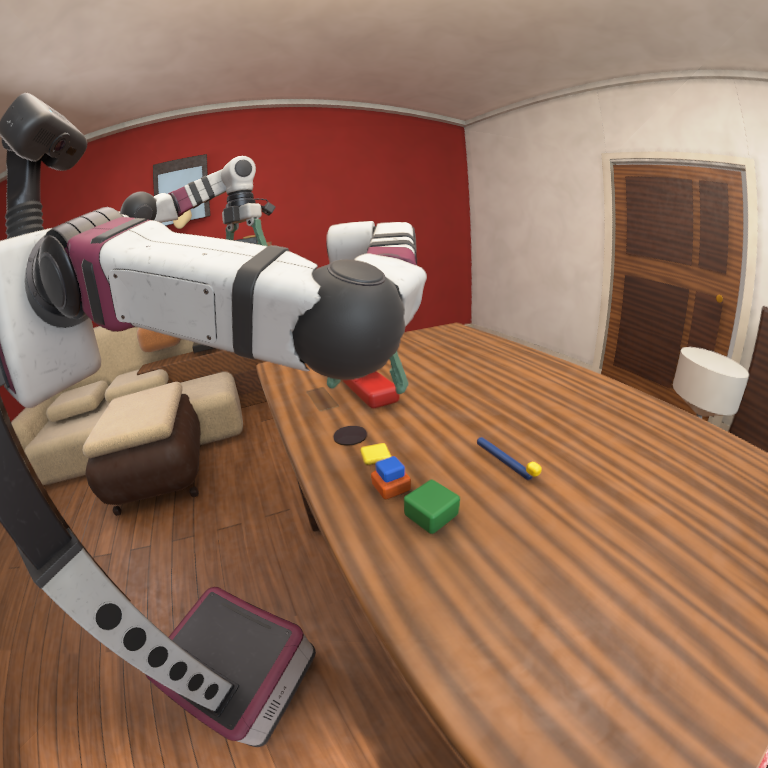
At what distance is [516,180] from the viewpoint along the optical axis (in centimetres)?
286.4

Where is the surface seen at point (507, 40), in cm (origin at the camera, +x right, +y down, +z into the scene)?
(87.5, -243.5, 128.7)

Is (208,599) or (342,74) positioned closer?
(208,599)

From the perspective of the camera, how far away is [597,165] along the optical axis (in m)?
2.00

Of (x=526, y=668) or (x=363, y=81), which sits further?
(x=363, y=81)

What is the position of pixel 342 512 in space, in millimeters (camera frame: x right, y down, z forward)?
(-63, 194, 469)

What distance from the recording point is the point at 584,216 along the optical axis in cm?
233.7

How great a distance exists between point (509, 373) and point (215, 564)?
1.41 metres

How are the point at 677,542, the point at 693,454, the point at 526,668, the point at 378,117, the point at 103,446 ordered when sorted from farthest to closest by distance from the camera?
the point at 378,117 → the point at 103,446 → the point at 693,454 → the point at 677,542 → the point at 526,668

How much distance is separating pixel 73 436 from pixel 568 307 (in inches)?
170.23

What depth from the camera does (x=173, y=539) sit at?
4.197ft

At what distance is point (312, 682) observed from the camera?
73.5 cm

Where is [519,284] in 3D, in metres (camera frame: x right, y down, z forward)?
(1.503, -1.104, 3.327)

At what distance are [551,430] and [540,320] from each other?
2999 mm

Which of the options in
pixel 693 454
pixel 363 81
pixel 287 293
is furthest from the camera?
pixel 363 81

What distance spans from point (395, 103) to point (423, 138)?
56.9 centimetres

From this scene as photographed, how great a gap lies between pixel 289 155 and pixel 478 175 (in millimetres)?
2208

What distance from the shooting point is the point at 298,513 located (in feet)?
4.90

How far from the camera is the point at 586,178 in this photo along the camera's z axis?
2.16m

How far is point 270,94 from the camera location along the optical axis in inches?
81.06

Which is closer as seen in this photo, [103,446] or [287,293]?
[287,293]

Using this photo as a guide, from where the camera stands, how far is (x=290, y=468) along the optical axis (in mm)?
1829

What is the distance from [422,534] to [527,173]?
360.6 centimetres
